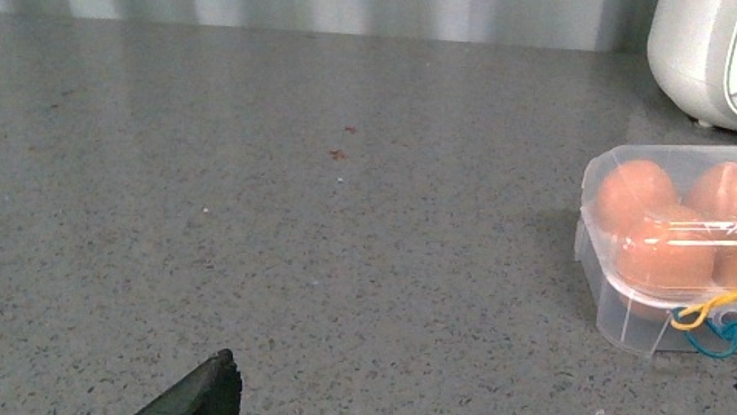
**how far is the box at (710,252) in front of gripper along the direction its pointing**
Still 14.4 centimeters.

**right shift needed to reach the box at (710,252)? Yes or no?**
yes

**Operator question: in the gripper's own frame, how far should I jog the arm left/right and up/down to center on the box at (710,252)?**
Move the gripper 10.7 centimeters right and 6.3 centimeters down.

